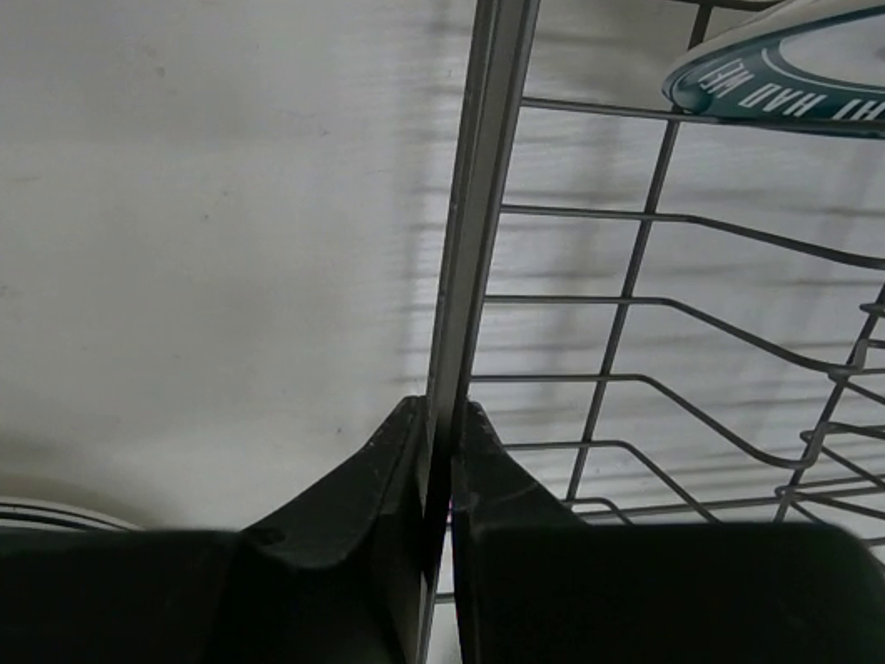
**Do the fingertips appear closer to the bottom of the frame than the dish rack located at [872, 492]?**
No.

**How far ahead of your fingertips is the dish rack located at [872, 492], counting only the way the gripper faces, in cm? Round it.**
8 cm.

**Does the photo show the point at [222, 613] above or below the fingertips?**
Below.

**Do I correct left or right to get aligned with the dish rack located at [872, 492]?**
Right.

